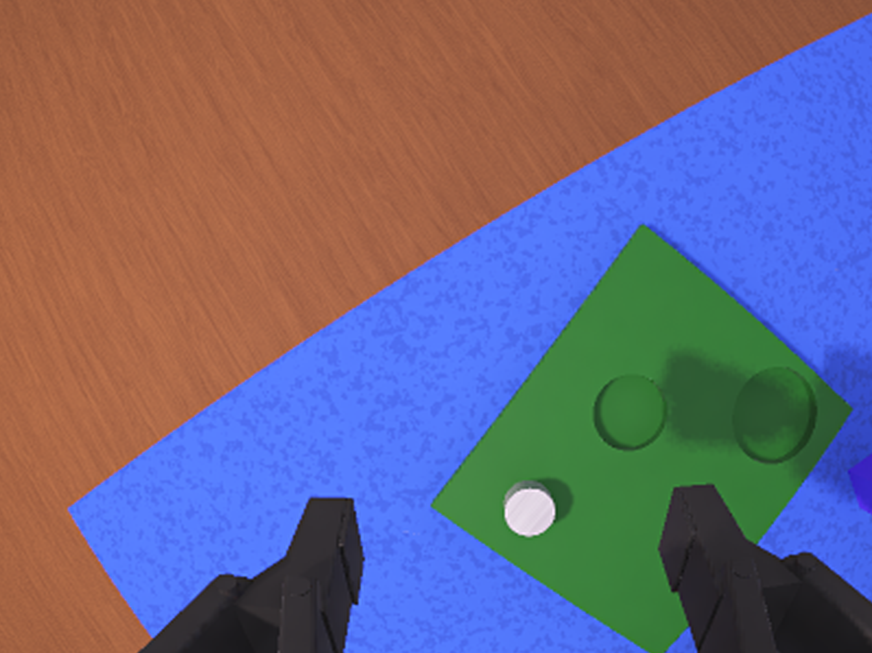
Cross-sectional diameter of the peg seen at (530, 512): 1.0in
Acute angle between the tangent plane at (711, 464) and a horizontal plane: 0 deg
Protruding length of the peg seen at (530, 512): 0.6in
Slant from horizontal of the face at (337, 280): 0 deg
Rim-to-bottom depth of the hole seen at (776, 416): 0.3in
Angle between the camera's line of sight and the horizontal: 86 deg
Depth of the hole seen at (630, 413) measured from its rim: 0.3in
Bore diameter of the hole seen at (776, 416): 2.1in
